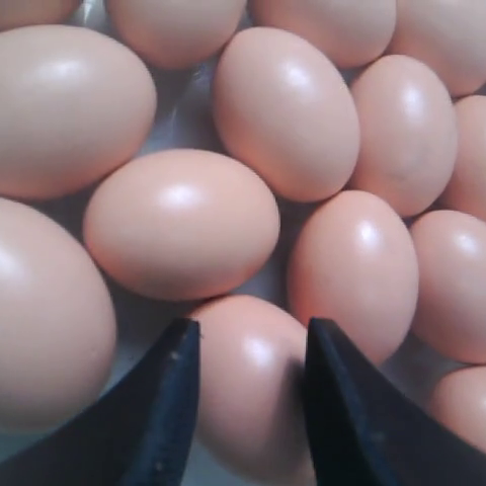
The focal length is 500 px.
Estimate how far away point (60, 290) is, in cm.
10.6
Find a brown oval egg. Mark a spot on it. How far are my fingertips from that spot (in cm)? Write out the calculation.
Where the fingertips would meet: at (255, 354), depth ≈ 12.0 cm
Brown oval egg: at (285, 110), depth ≈ 14.2 cm
Ahead = object depth − fingertip depth = 14.2 − 12.0 = 2.2 cm
Right of the fingertips ≈ 0.8 cm
Down from the fingertips ≈ -6.4 cm
Straight-line distance = √(ahead² + right² + down²) = √(2.2² + 0.8² + (-6.4)²) = 6.8 cm
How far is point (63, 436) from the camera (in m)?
0.07
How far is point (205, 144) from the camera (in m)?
0.17
